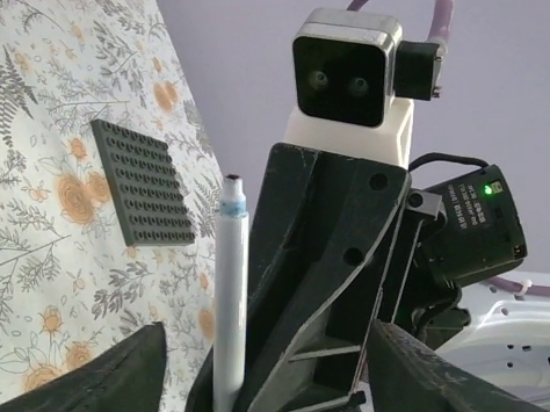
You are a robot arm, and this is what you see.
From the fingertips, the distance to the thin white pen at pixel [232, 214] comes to 4cm.
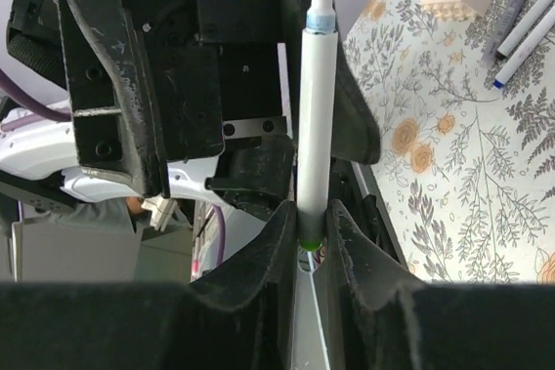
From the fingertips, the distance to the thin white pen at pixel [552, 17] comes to 27cm.
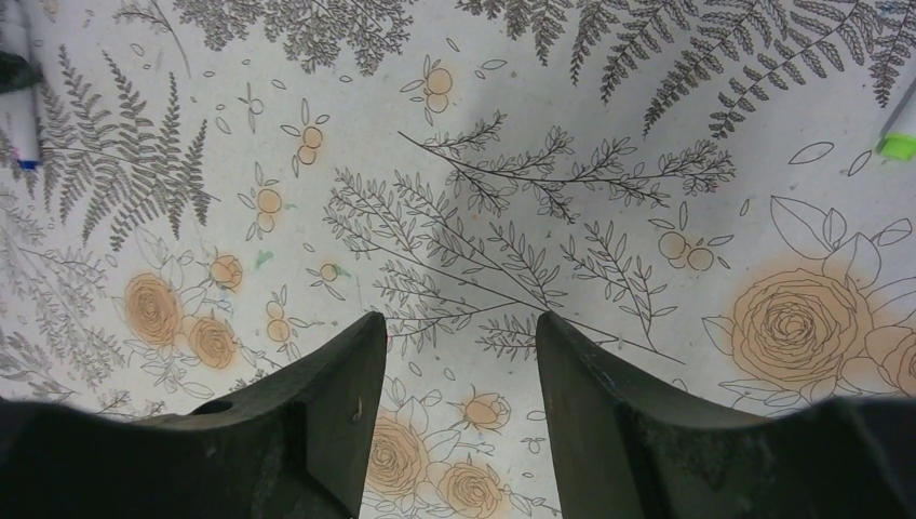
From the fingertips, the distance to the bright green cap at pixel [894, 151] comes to 14cm.
